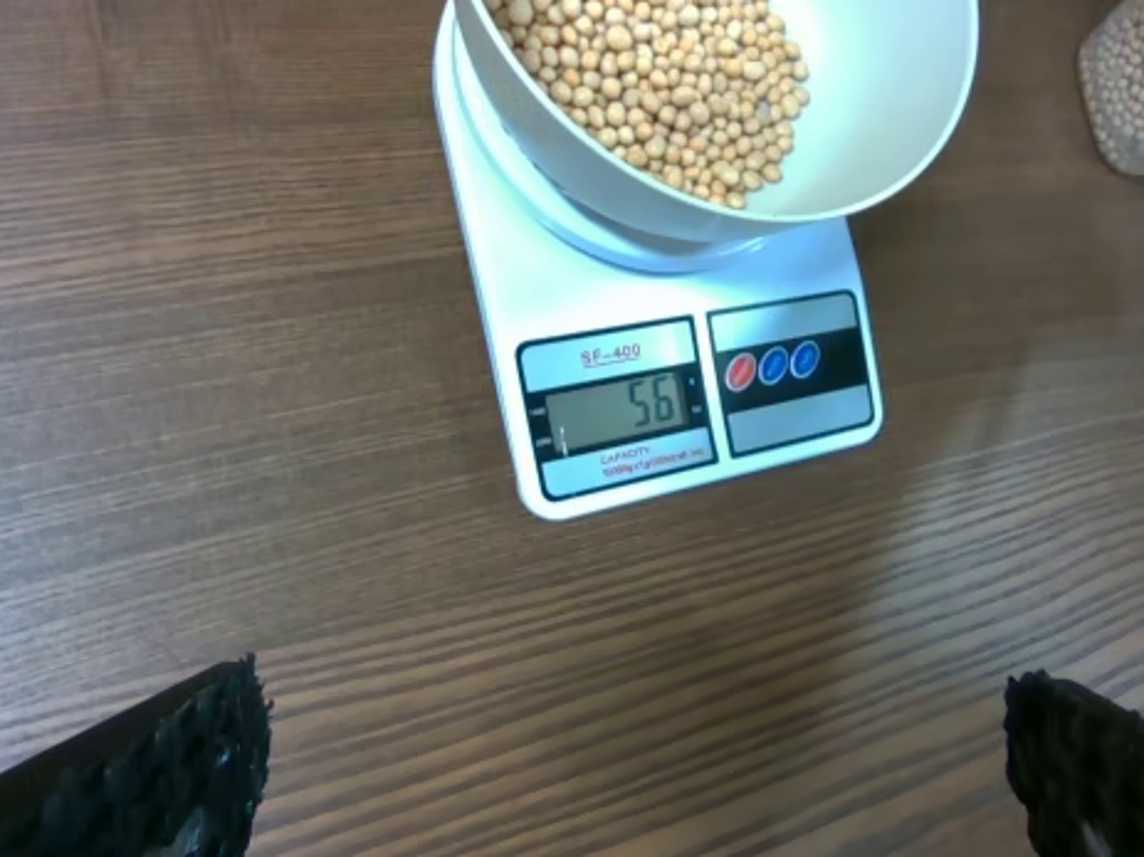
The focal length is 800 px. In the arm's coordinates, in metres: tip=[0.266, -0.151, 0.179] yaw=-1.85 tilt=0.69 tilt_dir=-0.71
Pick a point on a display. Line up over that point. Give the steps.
Display: pixel (636, 406)
Where the gripper would land: (466, 612)
Gap right in the image: about 0.053 m
Gap up in the image: about 0.071 m
Image right, in the arm's axes = (cos(yaw), sin(yaw)) = (cos(-1.85), sin(-1.85)) = (-0.276, -0.961)
Image up, in the arm's axes = (-sin(yaw), cos(yaw)) = (0.961, -0.276)
Move = gap right * image right + gap up * image up = 0.053 * (-0.276, -0.961) + 0.071 * (0.961, -0.276) = (0.054, -0.071) m
New position = tip + move = (0.266, -0.151) + (0.054, -0.071) = (0.320, -0.222) m
Length of the move = sqrt(0.054^2 + (-0.071)^2) = 0.089 m
Lined up before the move (within 0.02 m)? 0.089 >= 0.02, so no
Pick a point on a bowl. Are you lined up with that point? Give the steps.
Bowl: pixel (883, 33)
Where the gripper would land: (466, 612)
Gap right in the image: about 0.126 m
Gap up in the image: about 0.200 m
Image right, in the arm's axes = (cos(yaw), sin(yaw)) = (cos(-1.85), sin(-1.85)) = (-0.276, -0.961)
Image up, in the arm's axes = (-sin(yaw), cos(yaw)) = (0.961, -0.276)
Move = gap right * image right + gap up * image up = 0.126 * (-0.276, -0.961) + 0.200 * (0.961, -0.276) = (0.157, -0.176) m
New position = tip + move = (0.266, -0.151) + (0.157, -0.176) = (0.423, -0.327) m
Length of the move = sqrt(0.157^2 + (-0.176)^2) = 0.236 m
Lined up (within 0.02 m)? 0.236 >= 0.02, so no
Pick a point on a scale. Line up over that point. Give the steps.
Scale: pixel (685, 349)
Where the gripper would land: (466, 612)
Gap right in the image: about 0.072 m
Gap up in the image: about 0.094 m
Image right, in the arm's axes = (cos(yaw), sin(yaw)) = (cos(-1.85), sin(-1.85)) = (-0.276, -0.961)
Image up, in the arm's axes = (-sin(yaw), cos(yaw)) = (0.961, -0.276)
Move = gap right * image right + gap up * image up = 0.072 * (-0.276, -0.961) + 0.094 * (0.961, -0.276) = (0.070, -0.095) m
New position = tip + move = (0.266, -0.151) + (0.070, -0.095) = (0.336, -0.246) m
Length of the move = sqrt(0.070^2 + (-0.095)^2) = 0.118 m
Lined up before the move (within 0.02 m)? 0.118 >= 0.02, so no
